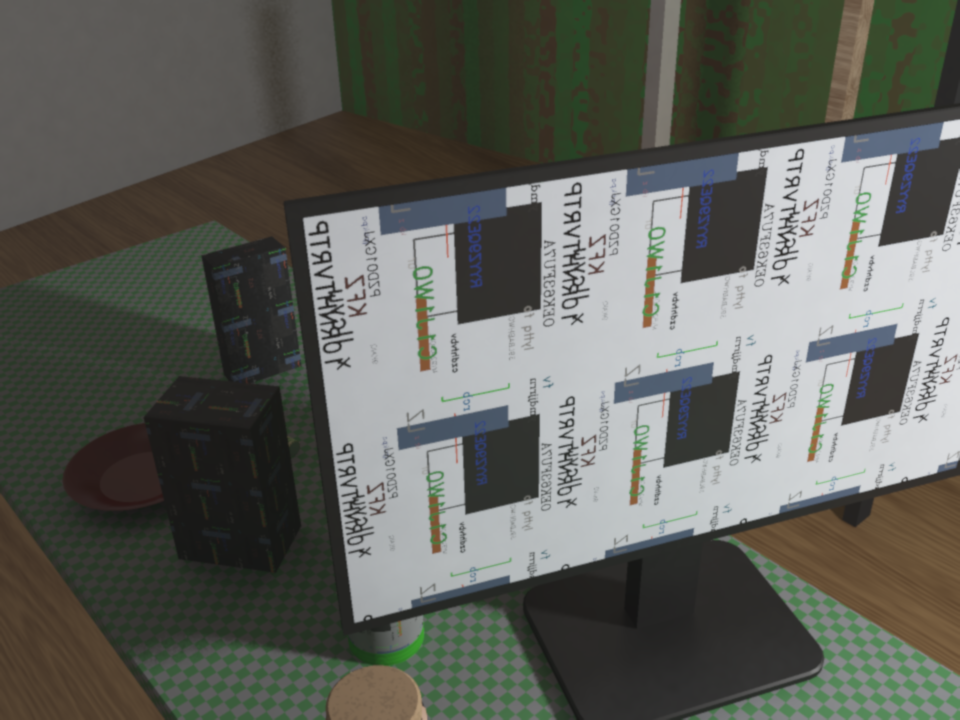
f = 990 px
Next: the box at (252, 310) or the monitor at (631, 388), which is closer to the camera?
The monitor

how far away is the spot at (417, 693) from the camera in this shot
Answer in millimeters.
About 645 mm

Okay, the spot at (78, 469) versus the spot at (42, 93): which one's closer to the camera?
The spot at (78, 469)

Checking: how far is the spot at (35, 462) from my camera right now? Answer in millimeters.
About 1091 mm

